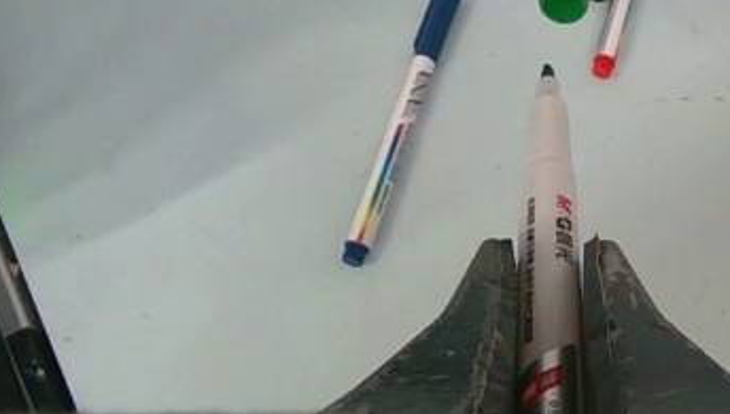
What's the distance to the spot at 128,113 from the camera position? roughly 42.7 cm
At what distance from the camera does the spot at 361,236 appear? roughly 37.3 cm
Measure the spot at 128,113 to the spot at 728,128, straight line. roughly 26.4 cm
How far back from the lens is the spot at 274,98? roughly 42.0 cm
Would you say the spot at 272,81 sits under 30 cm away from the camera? no
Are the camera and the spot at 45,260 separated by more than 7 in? yes
